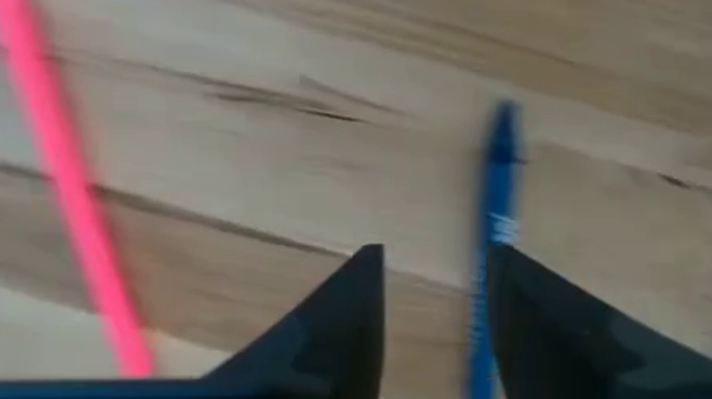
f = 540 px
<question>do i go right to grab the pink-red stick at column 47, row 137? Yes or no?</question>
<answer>No.</answer>
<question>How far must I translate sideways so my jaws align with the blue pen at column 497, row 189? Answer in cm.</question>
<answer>1.6 to the right</answer>
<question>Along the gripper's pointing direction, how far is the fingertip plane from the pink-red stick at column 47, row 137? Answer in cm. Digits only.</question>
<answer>4.3</answer>
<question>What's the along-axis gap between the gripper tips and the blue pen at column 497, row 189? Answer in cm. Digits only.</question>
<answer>2.8</answer>
